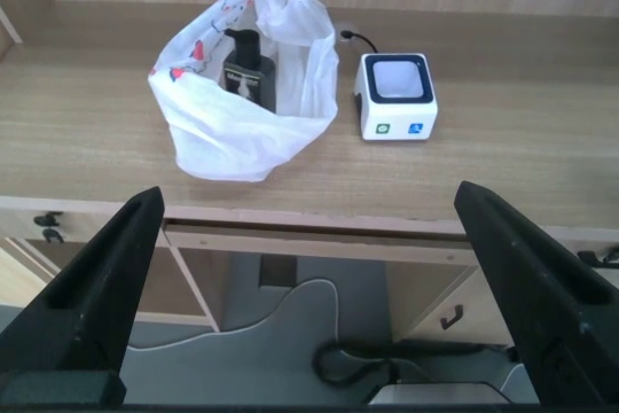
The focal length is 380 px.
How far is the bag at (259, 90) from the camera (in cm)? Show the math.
Physical span ≈ 23.7 cm
Endpoints: (153, 90), (335, 90)
Span in the image = 335 - 153 = 182 px
Depth = focal length × physical span / span in the image = 380 × 23.7 / 182 = 49.5 cm
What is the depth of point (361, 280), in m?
1.186
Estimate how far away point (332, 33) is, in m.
0.550
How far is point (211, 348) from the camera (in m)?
1.086
